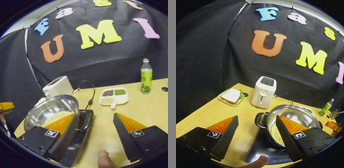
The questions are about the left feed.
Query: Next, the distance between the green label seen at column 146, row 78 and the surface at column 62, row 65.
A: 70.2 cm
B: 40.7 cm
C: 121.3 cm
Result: A: 70.2 cm
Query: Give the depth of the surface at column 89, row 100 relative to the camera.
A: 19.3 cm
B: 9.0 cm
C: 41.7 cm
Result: C: 41.7 cm
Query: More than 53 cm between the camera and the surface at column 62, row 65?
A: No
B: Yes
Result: B: Yes
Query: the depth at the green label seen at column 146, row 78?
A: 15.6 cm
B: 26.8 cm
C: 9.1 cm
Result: B: 26.8 cm
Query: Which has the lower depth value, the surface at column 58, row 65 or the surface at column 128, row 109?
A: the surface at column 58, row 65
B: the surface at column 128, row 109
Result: B: the surface at column 128, row 109
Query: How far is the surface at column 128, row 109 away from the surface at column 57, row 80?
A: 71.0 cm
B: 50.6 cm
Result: B: 50.6 cm
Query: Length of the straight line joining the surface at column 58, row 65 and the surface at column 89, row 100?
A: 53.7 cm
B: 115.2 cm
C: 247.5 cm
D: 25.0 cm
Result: A: 53.7 cm
